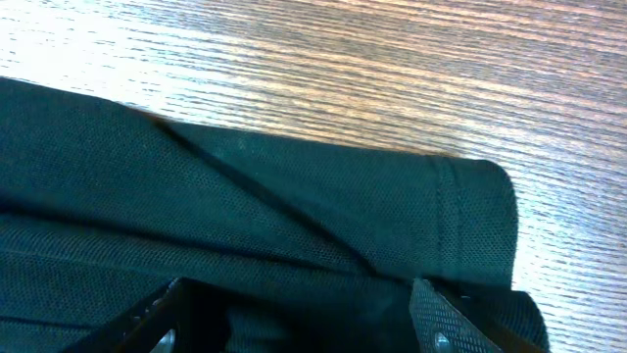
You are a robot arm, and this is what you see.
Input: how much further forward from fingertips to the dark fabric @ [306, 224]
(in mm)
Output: The along-axis distance from the fingertips to the dark fabric @ [306, 224] works out to 12 mm.
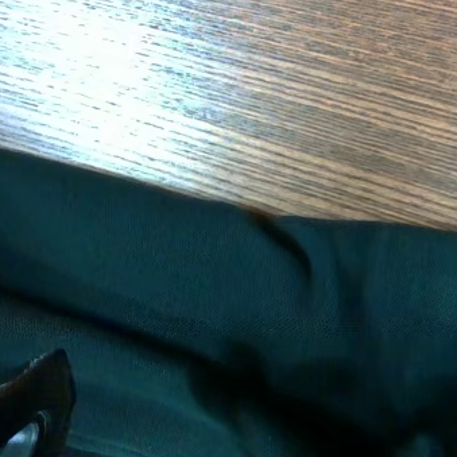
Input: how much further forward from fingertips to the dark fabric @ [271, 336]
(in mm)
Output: The along-axis distance from the fingertips to the dark fabric @ [271, 336] works out to 41 mm.
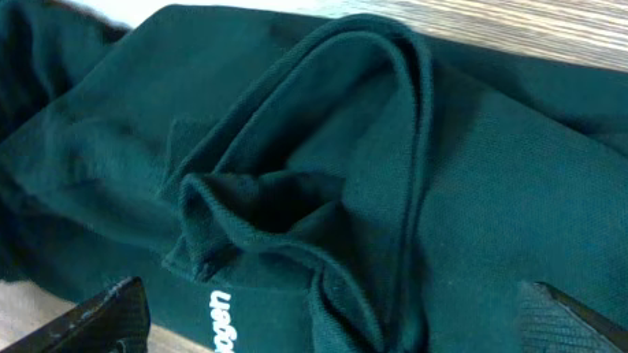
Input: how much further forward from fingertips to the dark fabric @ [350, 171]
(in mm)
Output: The along-axis distance from the fingertips to the dark fabric @ [350, 171] works out to 70 mm.
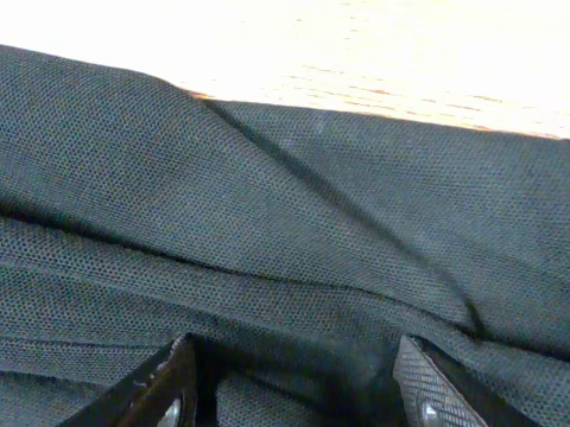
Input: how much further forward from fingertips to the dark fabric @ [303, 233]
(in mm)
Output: The along-axis distance from the fingertips to the dark fabric @ [303, 233] works out to 12 mm.
